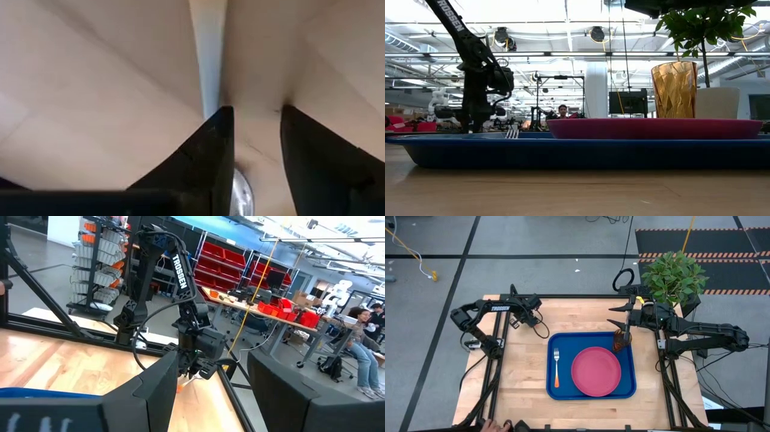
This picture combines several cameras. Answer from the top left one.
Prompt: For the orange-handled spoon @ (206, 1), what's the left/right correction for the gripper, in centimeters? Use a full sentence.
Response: The off-center distance of the orange-handled spoon @ (206, 1) from the gripper centerline is 1.6 cm to the left.

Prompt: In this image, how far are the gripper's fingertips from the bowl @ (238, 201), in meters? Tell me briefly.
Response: Straight-line range from the fingertips to the bowl @ (238, 201): 0.033 m.

